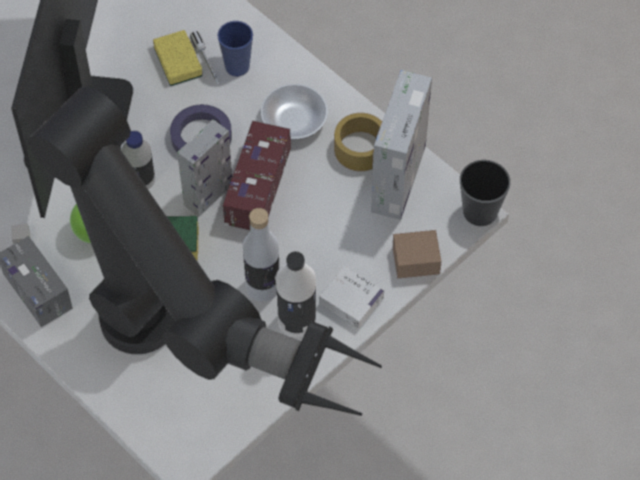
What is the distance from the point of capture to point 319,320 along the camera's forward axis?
114.10 inches

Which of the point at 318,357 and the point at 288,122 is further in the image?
the point at 288,122

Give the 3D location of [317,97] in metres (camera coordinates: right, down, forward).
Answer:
(-0.005, -0.261, 3.110)

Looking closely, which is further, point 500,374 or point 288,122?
point 500,374

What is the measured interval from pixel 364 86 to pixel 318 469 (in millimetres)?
1006

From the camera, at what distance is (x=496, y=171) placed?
2.956 metres

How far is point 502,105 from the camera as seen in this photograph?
13.367 ft

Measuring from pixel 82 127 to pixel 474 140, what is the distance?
1.743 m

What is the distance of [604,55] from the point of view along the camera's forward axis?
4152 mm

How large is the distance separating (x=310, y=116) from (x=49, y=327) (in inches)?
24.50

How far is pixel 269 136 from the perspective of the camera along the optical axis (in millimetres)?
3014

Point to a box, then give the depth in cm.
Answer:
(205,167), 290.5 cm

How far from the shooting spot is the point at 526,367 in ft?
12.180

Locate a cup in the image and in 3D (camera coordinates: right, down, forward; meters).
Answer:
(236, 47), at (-0.156, -0.359, 3.162)

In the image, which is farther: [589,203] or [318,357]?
[589,203]

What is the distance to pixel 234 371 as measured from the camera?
2.848 metres

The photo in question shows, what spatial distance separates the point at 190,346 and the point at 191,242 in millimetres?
494

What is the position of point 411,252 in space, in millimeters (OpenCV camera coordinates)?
(157, 21, 2914)

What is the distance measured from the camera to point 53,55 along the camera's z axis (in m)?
2.825
